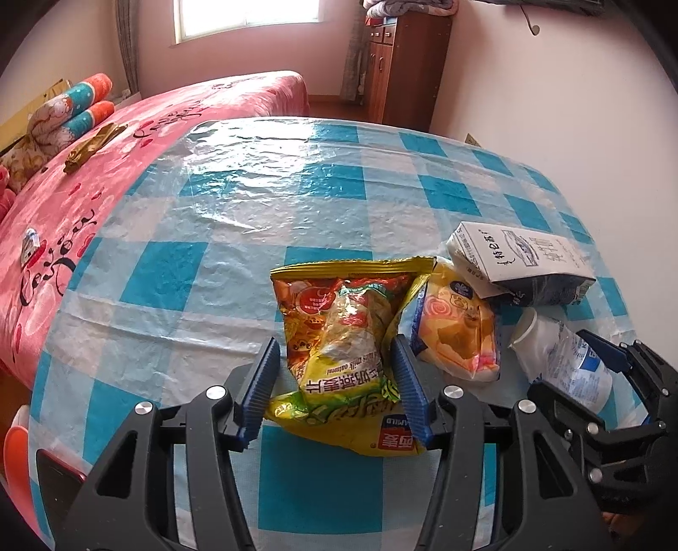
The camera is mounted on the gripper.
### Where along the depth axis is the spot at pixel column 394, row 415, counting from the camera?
approximately 96 mm

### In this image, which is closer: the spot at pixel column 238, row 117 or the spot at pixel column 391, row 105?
the spot at pixel column 238, row 117

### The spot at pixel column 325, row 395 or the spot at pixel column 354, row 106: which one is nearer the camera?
the spot at pixel column 325, row 395

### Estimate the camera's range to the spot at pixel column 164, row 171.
approximately 220 mm

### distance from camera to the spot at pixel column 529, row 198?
approximately 256 mm

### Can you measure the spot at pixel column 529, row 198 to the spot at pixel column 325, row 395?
approximately 339 mm

